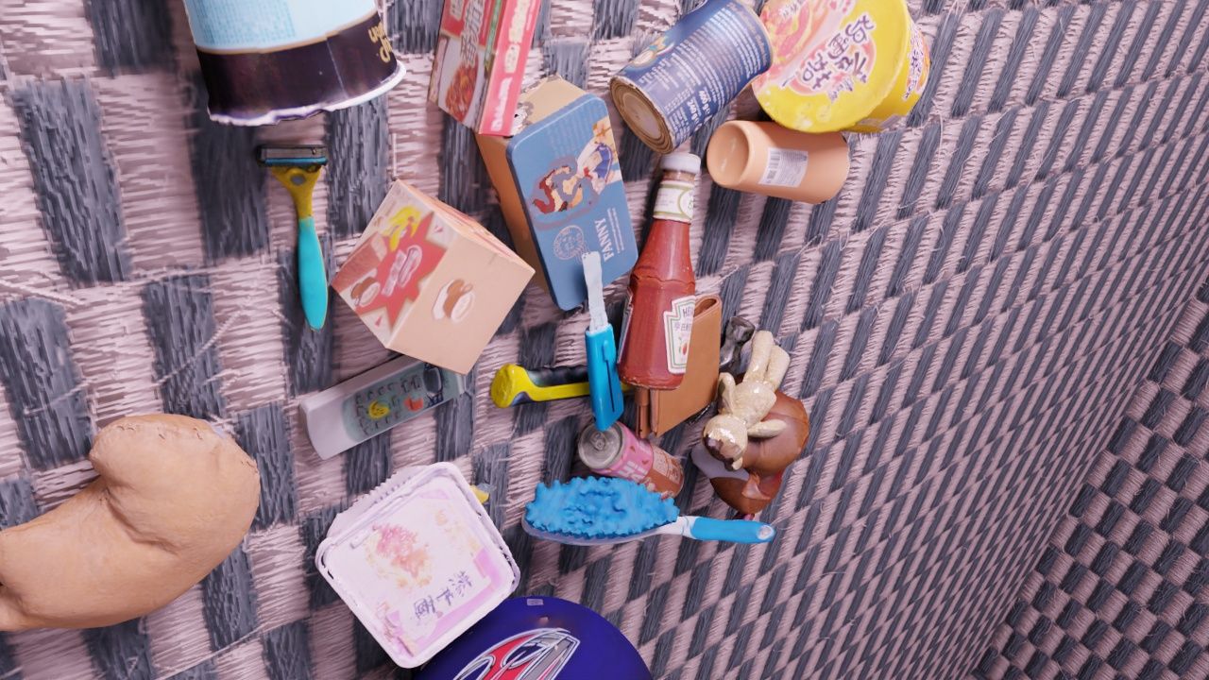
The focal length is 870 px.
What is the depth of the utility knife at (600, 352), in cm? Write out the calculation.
Edges: (585, 253), (611, 425)
True size across the view ≈ 15.2 cm
Size in the image = √((611 − 585)² + (425 − 253)²) = 174 px
Distance from the camera = focal length × true size ÷ size in the image = 870 × 15.2 ÷ 174 = 76.0 cm
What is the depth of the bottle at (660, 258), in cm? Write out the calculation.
Edges: (681, 152), (648, 389)
True size across the view ≈ 21.0 cm
Size in the image = √((681 − 648)² + (389 − 152)²) = 239 px
Distance from the camera = focal length × true size ÷ size in the image = 870 × 21.0 ÷ 239 = 76.4 cm
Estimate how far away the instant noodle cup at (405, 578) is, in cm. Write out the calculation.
Edges: (346, 605), (481, 500)
True size across the view ≈ 15.2 cm
Size in the image = √((481 − 346)² + (605 − 500)²) = 171 px
Distance from the camera = focal length × true size ÷ size in the image = 870 × 15.2 ÷ 171 = 77.3 cm
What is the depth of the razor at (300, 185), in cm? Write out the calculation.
Edges: (312, 145), (312, 329)
True size across the view ≈ 12.2 cm
Size in the image = 329 − 145 = 184 px
Distance from the camera = focal length × true size ÷ size in the image = 870 × 12.2 ÷ 184 = 57.7 cm
